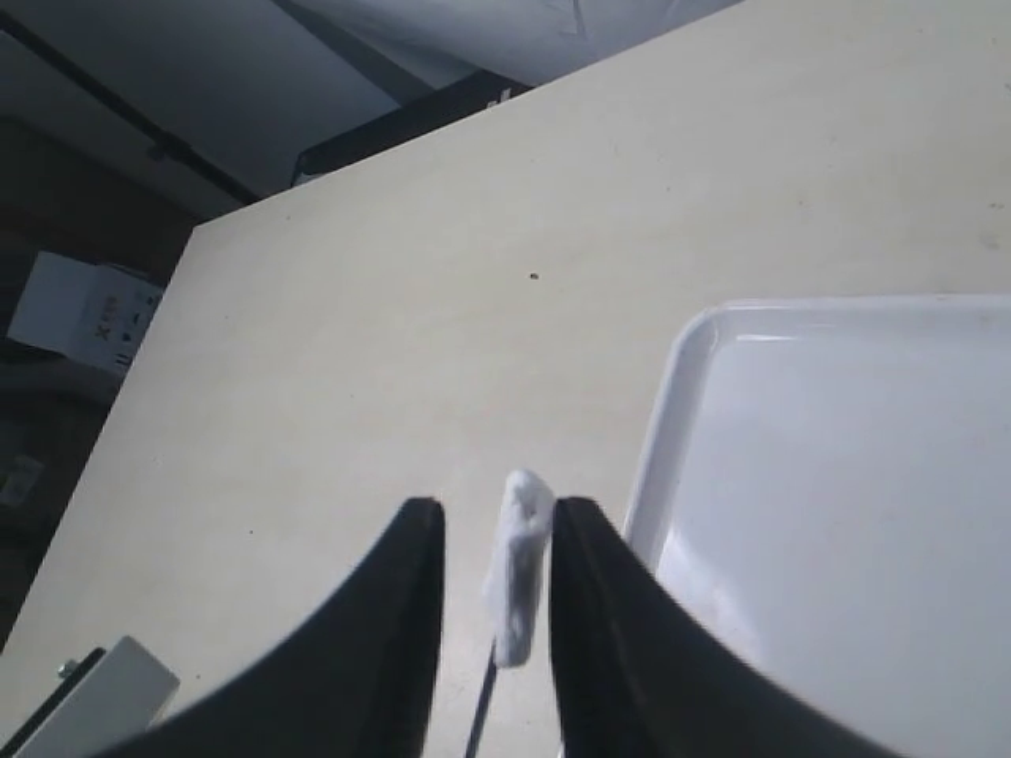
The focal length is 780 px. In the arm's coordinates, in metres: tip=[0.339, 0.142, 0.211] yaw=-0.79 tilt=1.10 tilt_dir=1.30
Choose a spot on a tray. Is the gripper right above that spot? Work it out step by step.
Tray: pixel (819, 512)
Going straight down, the gripper lands at: (959, 696)
Gap right in the picture ~ -0.036 m
Gap up in the picture ~ 0.072 m
Picture right, in the arm's axes = (cos(yaw), sin(yaw)) = (cos(-0.79), sin(-0.79)) = (0.704, -0.710)
Picture up, in the arm's axes = (-sin(yaw), cos(yaw)) = (0.710, 0.704)
Move = gap right * picture right + gap up * picture up = -0.036 * (0.704, -0.710) + 0.072 * (0.710, 0.704) = (0.026, 0.076) m
Target = tip + move = (0.339, 0.142) + (0.026, 0.076) = (0.365, 0.218) m
Distance to move = sqrt(0.026**2 + 0.076**2) = 0.080 m
Lined up (within 0.02 m)? 0.080 >= 0.02, so no
